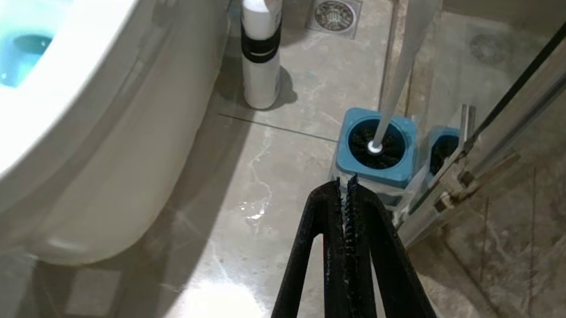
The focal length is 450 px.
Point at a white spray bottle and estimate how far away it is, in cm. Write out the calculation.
Pixel: (259, 45)
Endpoints: (240, 38), (280, 39)
Span in the image = sqrt((280 - 240)**2 + (39 - 38)**2) = 40 px
Actual span ~ 5.9 cm
Distance = focal length * actual span / span in the image = 450 * 5.9 / 40 = 66.4 cm
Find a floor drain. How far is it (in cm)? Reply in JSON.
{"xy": [334, 15], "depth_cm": 90.9}
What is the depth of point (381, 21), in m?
0.911
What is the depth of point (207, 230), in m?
0.727
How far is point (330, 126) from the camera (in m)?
0.809
